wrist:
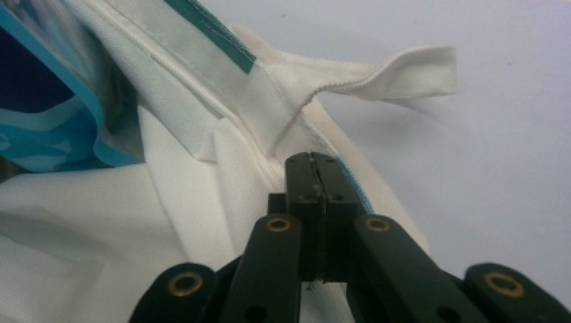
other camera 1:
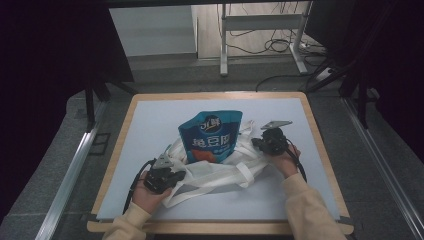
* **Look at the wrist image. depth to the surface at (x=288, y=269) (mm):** 57
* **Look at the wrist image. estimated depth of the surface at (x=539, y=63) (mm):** 199
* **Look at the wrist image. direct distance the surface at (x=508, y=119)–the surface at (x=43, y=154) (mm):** 245
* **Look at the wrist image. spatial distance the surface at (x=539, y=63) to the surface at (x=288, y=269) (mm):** 241
